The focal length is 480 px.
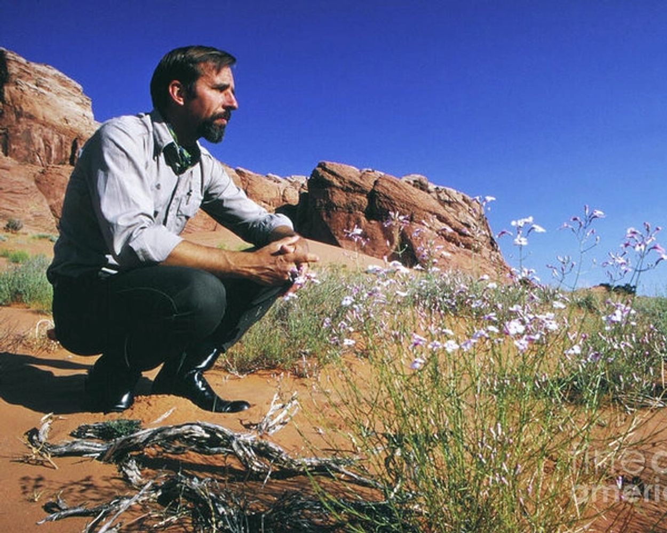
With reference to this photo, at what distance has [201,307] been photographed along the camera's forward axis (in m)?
2.54

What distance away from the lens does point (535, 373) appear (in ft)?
4.70

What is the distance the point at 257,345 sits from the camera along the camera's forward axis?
3814 mm

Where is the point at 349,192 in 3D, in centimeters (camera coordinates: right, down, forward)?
(82, -384, 2484)

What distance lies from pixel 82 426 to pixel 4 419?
57 centimetres

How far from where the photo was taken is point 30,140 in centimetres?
3284

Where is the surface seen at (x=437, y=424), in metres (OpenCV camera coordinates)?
(0.30, 0.46, 1.38)

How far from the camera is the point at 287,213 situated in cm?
3278

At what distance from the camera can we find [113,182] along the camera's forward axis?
93.3 inches

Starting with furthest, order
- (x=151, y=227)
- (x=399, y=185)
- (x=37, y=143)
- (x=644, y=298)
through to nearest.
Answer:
(x=37, y=143) → (x=399, y=185) → (x=644, y=298) → (x=151, y=227)

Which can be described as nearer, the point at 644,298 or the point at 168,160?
the point at 168,160

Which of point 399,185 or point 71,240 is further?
point 399,185

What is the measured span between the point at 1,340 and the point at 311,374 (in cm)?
261

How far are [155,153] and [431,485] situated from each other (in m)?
2.23

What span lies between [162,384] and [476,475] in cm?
217

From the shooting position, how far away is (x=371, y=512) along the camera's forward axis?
1510 mm

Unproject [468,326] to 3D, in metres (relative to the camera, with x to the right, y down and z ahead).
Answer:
(0.52, 0.23, 1.82)

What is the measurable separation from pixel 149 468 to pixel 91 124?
44.3 metres

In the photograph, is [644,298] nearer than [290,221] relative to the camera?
No

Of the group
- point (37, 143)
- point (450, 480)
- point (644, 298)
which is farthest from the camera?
point (37, 143)

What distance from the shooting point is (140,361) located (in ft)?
8.70

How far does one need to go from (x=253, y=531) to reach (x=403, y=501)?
48cm

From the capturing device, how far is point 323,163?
26562mm
